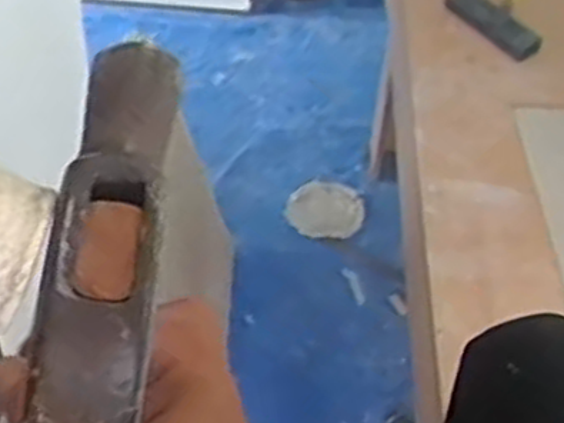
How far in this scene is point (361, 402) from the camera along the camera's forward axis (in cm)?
199.2

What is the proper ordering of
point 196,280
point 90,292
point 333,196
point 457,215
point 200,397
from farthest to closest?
1. point 333,196
2. point 196,280
3. point 457,215
4. point 200,397
5. point 90,292

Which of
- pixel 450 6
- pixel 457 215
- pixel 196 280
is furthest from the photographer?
pixel 196 280

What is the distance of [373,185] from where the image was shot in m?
2.417

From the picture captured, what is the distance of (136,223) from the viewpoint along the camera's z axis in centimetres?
20.5

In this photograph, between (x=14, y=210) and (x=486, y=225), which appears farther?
(x=486, y=225)

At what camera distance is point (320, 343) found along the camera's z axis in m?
2.120

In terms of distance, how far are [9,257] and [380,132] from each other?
7.294ft

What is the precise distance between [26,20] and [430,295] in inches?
26.51

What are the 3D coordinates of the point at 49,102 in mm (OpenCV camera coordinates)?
(-297, -139, 1240)

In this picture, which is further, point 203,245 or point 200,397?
point 203,245

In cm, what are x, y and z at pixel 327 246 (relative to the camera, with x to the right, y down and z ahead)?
(11.2, 8.6, 234.5)

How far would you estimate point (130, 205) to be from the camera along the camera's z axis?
207mm

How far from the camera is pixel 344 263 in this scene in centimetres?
227.4

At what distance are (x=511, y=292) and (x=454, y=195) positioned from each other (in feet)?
0.730

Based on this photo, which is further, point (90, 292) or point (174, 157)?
point (174, 157)

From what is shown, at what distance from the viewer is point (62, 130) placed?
1260mm

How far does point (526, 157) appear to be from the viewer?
65.91 inches

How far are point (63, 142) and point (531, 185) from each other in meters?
0.798

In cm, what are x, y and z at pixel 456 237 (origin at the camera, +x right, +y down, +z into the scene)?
(27.4, 4.2, 149.6)

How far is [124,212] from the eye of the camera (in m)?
0.206

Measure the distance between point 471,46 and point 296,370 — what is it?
2.611 ft

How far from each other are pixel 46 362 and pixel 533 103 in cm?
165.8
